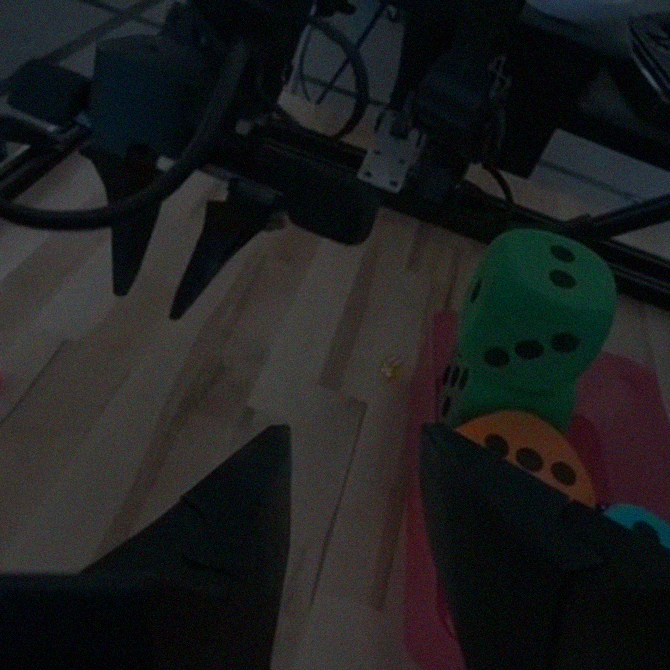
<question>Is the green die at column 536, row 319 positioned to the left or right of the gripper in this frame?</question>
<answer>right</answer>
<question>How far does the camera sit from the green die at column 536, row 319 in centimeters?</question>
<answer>35.4 cm</answer>
